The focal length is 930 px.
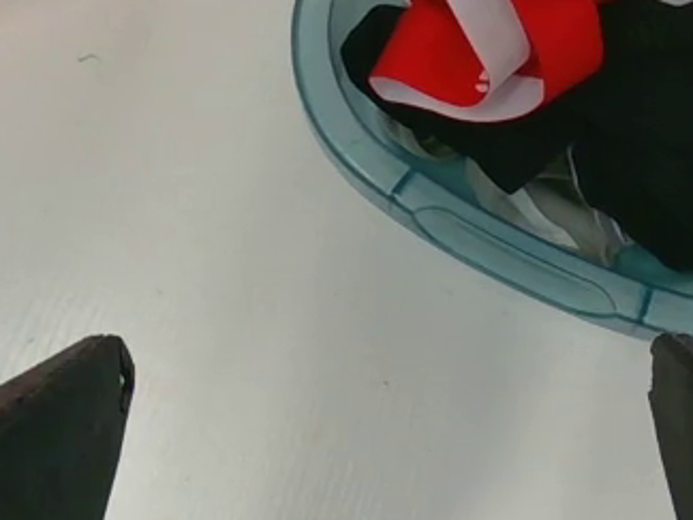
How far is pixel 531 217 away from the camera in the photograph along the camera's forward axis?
1.329 feet

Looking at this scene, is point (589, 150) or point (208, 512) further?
point (208, 512)

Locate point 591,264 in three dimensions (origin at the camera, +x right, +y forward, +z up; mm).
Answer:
(91, 339, -2)

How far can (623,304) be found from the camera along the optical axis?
337 millimetres

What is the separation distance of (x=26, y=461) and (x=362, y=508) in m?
0.306

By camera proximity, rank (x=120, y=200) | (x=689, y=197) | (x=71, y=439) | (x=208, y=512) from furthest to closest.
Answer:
1. (x=120, y=200)
2. (x=208, y=512)
3. (x=689, y=197)
4. (x=71, y=439)

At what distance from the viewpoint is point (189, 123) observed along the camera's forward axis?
1.450 ft

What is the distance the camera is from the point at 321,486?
405 mm

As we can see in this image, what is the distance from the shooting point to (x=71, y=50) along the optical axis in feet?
1.486

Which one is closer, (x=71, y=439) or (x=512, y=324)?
(x=71, y=439)

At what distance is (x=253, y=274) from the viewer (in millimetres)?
425

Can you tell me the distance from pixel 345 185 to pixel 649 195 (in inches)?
5.49

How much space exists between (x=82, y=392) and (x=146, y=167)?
320 mm

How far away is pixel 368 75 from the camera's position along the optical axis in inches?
14.93

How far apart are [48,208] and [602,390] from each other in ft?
0.875

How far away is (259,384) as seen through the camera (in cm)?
41.5

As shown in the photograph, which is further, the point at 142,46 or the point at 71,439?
the point at 142,46

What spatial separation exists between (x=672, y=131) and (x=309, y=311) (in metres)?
0.175

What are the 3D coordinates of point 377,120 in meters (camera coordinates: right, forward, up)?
(0.013, 0.384, 0.058)

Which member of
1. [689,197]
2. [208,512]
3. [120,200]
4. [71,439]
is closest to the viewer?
[71,439]

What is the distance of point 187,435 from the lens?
1.351 ft

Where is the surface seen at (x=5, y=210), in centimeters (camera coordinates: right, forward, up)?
(-15.8, 43.7, 2.3)

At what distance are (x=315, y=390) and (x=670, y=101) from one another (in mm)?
193
